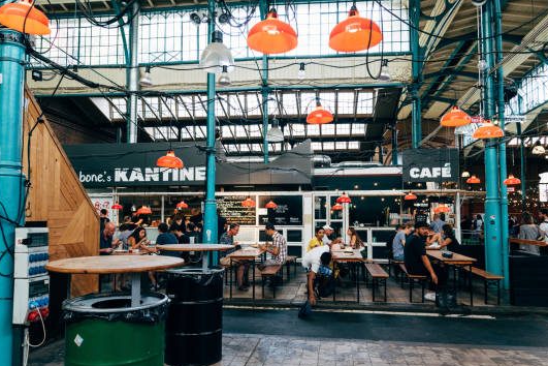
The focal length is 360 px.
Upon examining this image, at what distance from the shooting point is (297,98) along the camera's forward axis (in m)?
17.2

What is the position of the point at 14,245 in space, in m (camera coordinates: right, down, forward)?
(-2.75, 0.66, 3.84)

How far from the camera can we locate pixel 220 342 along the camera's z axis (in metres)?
4.63

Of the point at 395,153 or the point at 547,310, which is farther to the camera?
the point at 395,153

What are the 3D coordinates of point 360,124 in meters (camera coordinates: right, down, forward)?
(4.86, -3.26, 20.39)

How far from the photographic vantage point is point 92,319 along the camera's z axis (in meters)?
2.78

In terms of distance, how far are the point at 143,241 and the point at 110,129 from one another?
1331 centimetres

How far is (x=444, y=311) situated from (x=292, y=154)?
8.32 meters

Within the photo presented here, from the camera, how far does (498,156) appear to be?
380 inches

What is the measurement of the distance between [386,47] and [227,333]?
1437cm

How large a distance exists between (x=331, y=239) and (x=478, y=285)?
438 cm

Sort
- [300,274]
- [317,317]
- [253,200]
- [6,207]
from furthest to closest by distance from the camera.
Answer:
[253,200], [300,274], [317,317], [6,207]

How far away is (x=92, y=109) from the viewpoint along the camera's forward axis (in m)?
18.8

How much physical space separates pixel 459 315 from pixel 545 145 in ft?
96.9

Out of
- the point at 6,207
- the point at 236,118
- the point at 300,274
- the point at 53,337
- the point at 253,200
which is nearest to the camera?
the point at 6,207

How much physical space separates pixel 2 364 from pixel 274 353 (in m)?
3.09

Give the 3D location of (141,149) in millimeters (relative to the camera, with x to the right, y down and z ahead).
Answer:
(-5147, -1303, 14200)

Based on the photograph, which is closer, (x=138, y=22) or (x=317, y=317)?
(x=317, y=317)

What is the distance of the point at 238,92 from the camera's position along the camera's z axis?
1684 centimetres

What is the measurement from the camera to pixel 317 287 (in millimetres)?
8343

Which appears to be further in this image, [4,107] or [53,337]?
[53,337]

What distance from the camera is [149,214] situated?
16.3m

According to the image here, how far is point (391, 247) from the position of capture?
36.2ft
